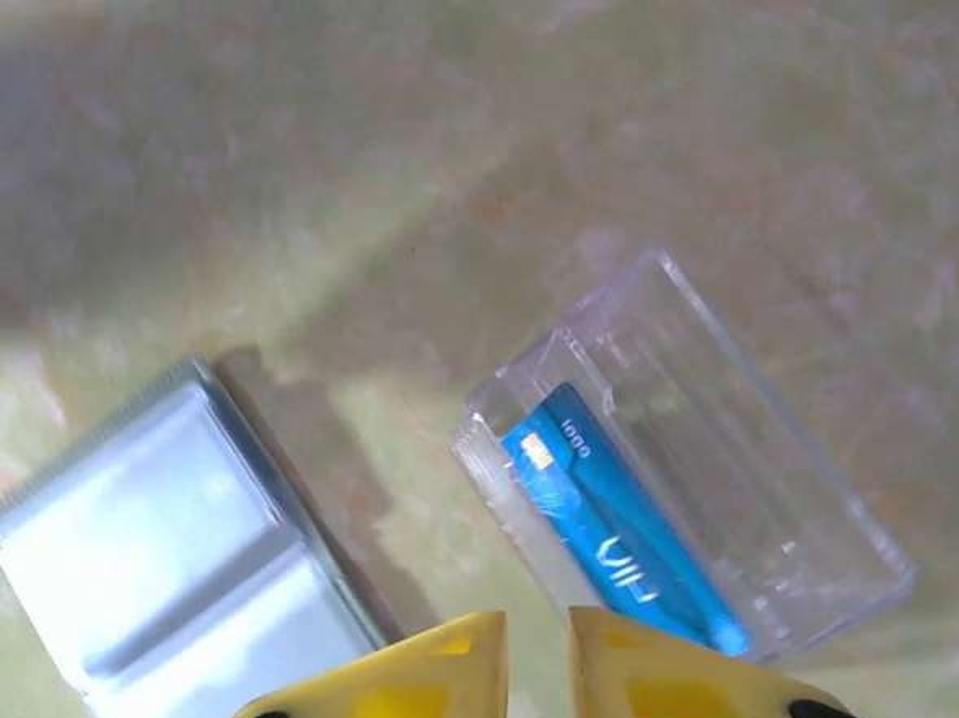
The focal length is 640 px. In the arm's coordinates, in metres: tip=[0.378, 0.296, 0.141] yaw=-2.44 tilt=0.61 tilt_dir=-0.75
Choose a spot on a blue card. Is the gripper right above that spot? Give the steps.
Blue card: at (629, 541)
Where the gripper would land: (567, 561)
Offset right in the picture ~ 0.018 m
Offset up in the picture ~ 0.008 m
Picture right, in the arm's axes = (cos(yaw), sin(yaw)) = (cos(-2.44), sin(-2.44)) = (-0.764, -0.645)
Picture up, in the arm's axes = (-sin(yaw), cos(yaw)) = (0.645, -0.764)
Move = offset right * picture right + offset up * picture up = 0.018 * (-0.764, -0.645) + 0.008 * (0.645, -0.764) = (-0.009, -0.018) m
Goal = tip + move = (0.378, 0.296) + (-0.009, -0.018) = (0.369, 0.278) m
Length of the move = sqrt((-0.009)**2 + (-0.018)**2) = 0.02012 m
Lined up (within 0.02 m)? 0.02012 >= 0.02, so no
